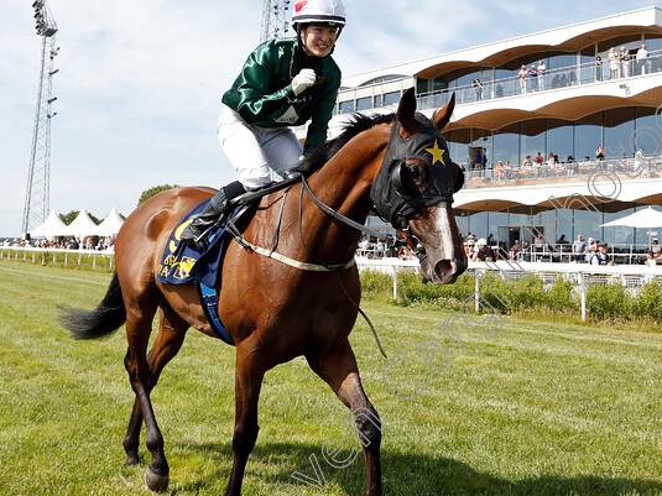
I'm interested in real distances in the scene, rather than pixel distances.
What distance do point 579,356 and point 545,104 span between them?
19.4 metres

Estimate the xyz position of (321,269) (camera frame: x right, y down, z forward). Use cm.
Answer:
(-4, 10, 301)

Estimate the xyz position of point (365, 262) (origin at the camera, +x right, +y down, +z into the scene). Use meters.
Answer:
(0.91, 0.38, 16.06)

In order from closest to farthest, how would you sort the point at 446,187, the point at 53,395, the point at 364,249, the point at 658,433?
the point at 446,187
the point at 658,433
the point at 53,395
the point at 364,249

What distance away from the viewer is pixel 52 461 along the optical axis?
4154 mm

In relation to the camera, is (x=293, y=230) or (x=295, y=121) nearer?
(x=293, y=230)

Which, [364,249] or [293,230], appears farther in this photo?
[364,249]

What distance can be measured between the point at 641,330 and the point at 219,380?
26.4ft

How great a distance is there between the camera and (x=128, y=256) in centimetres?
466

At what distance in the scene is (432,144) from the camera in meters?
2.63

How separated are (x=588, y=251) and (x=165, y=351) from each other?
17.3m

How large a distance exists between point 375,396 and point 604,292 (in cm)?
774

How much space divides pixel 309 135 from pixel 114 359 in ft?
17.0

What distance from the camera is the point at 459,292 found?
14107 mm

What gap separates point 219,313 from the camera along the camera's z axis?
3.38 metres

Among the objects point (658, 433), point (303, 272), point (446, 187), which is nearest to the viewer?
point (446, 187)

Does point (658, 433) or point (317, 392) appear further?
point (317, 392)

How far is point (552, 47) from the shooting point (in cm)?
2882

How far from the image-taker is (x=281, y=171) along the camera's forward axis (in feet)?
12.6

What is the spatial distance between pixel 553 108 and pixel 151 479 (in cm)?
2498

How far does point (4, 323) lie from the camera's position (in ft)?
35.7

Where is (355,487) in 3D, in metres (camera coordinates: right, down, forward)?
(0.15, 1.42, 3.71)

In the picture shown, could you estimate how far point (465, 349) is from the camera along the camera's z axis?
8504 millimetres
